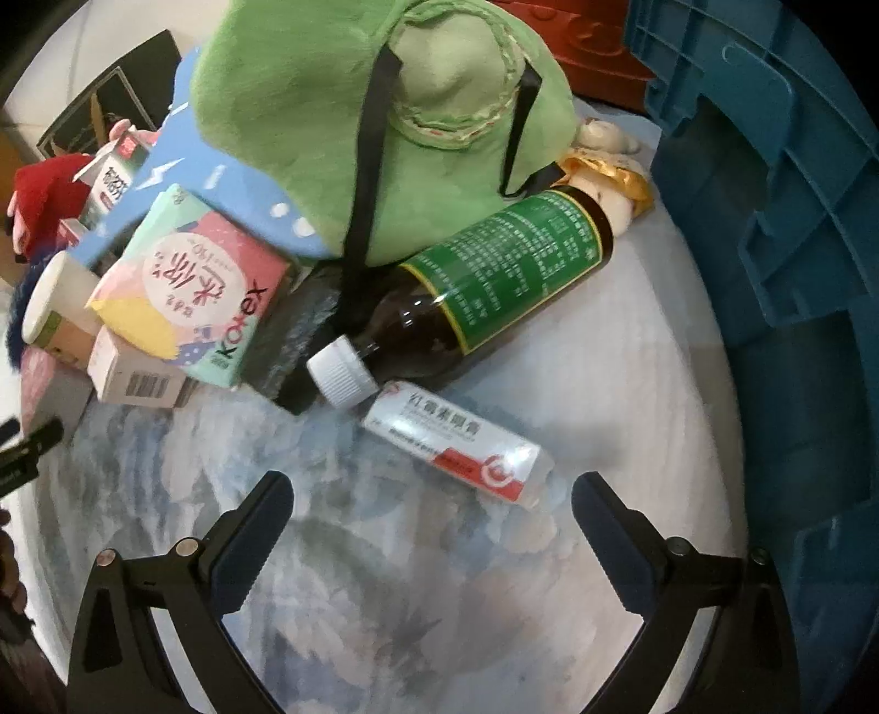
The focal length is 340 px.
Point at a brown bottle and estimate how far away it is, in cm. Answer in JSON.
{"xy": [465, 288], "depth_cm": 12.3}
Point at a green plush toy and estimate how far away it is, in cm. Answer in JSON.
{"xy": [303, 142], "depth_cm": 9.2}
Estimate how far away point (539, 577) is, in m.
0.129
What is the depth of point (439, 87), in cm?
10.4
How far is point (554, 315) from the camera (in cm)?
16.8
